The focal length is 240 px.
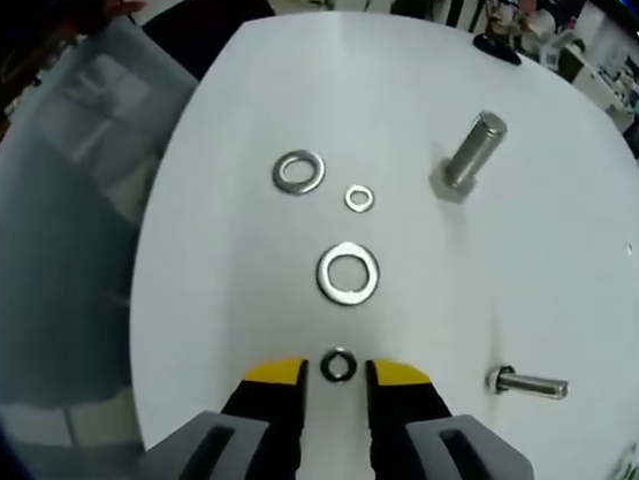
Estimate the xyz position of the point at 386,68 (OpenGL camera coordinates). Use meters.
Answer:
(0.069, 0.187, -0.209)

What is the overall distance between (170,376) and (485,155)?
9.07 inches

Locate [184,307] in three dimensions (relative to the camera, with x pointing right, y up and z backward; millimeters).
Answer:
(-84, -41, -132)

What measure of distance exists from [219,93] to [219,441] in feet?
0.895

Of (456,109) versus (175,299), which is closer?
(175,299)

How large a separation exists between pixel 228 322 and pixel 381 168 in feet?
0.454

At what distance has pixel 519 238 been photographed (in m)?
0.136

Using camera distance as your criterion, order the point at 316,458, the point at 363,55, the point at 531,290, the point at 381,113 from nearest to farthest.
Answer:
1. the point at 316,458
2. the point at 531,290
3. the point at 381,113
4. the point at 363,55

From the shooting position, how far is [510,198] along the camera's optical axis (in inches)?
5.82

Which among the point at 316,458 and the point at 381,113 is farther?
the point at 381,113

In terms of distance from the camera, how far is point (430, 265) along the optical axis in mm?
134

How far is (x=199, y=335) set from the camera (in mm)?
125

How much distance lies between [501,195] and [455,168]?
58 mm

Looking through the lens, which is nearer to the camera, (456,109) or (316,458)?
(316,458)

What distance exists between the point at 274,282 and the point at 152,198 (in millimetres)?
128

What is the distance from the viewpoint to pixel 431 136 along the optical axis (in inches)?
6.69

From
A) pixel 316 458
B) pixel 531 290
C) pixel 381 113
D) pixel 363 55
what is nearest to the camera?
pixel 316 458

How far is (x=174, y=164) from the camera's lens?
17.4 centimetres

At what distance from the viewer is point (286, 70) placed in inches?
8.37

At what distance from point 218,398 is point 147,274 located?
0.097 metres

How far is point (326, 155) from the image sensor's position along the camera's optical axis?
16.5 cm

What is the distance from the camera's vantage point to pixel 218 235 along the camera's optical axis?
0.147 m

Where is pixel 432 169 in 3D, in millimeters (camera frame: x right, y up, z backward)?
(80, 51, -157)
